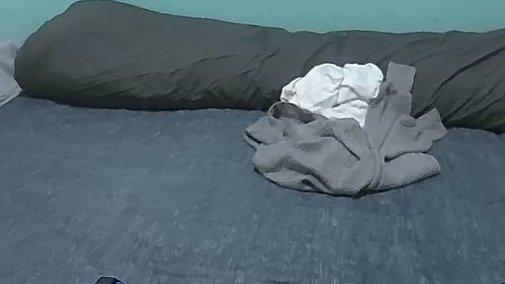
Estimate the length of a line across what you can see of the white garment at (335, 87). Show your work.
True span: about 20.2 cm
Edges: (296, 78), (376, 97)
Apparent span = sqrt((376 - 296)^2 + (97 - 78)^2) = 82 px
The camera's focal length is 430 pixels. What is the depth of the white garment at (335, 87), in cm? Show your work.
Depth = focal length * true span / apparent span = 430 * 20.2 / 82 = 105.9 cm
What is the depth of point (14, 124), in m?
0.917
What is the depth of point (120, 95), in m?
1.020
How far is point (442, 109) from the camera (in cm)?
110.2
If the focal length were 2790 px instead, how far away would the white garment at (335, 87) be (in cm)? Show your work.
Depth = focal length * true span / apparent span = 2790 * 20.2 / 82 = 687.3 cm
